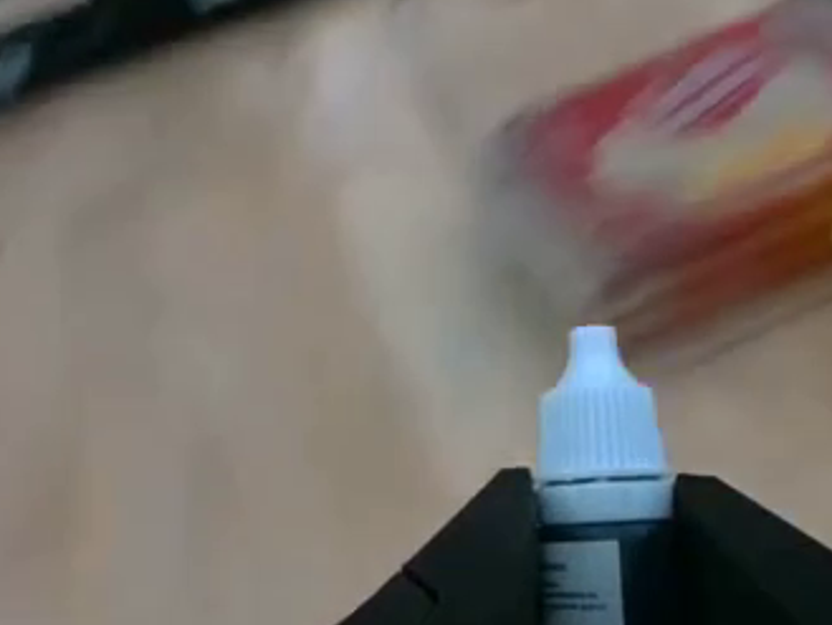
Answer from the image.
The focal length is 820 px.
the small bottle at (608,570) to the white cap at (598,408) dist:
0.019 metres
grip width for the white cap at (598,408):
0.015 metres
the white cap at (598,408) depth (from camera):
0.100 metres
